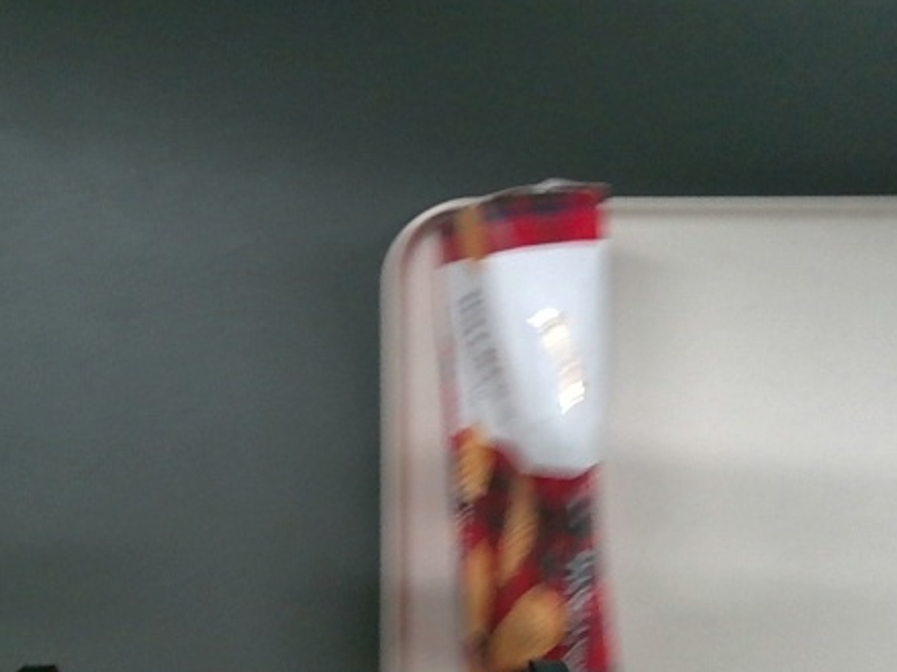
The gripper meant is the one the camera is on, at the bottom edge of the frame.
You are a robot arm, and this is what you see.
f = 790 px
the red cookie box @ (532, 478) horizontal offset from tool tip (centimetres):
7.7 right
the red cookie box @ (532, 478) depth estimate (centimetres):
27.5
